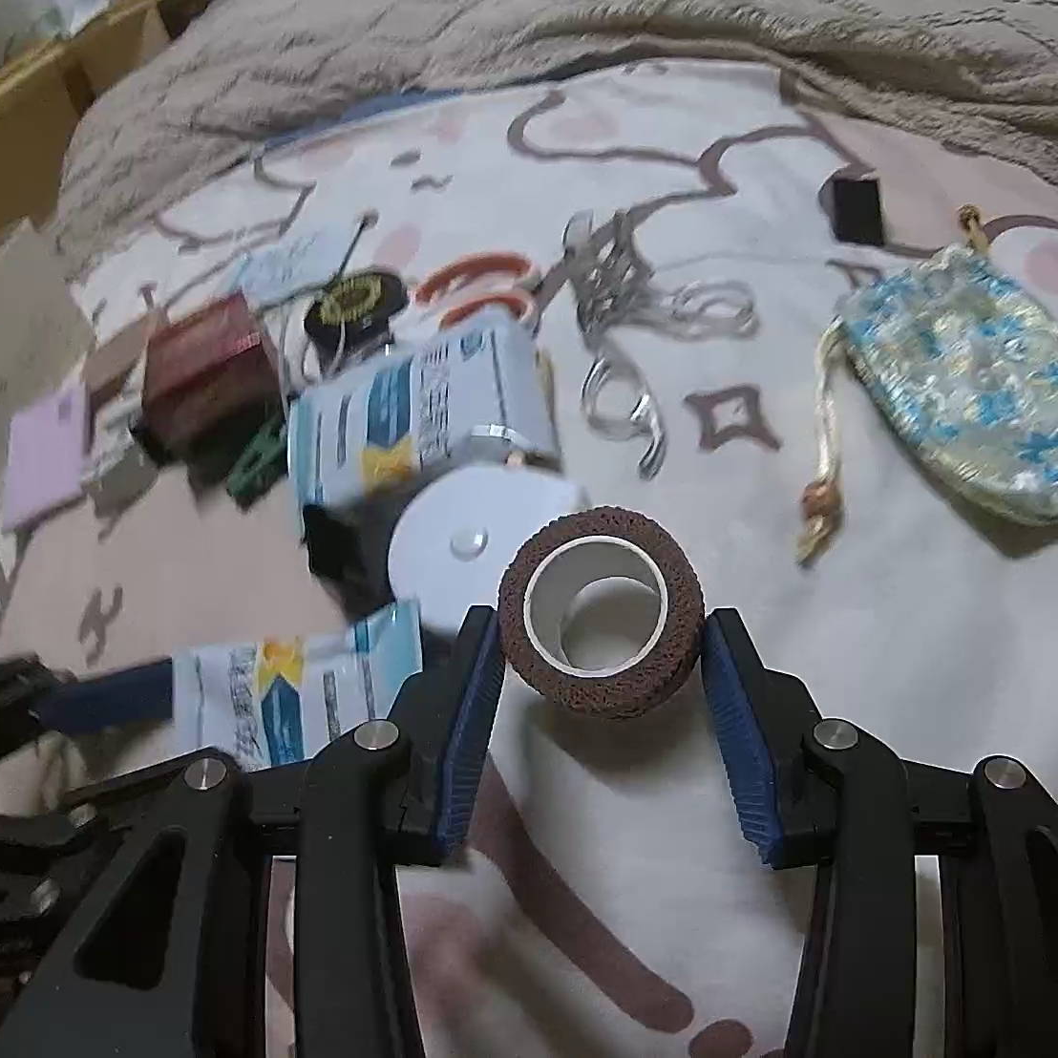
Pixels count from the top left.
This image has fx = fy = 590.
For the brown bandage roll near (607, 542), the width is 4.4 cm.
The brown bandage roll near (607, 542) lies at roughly 12.3 cm from the camera.
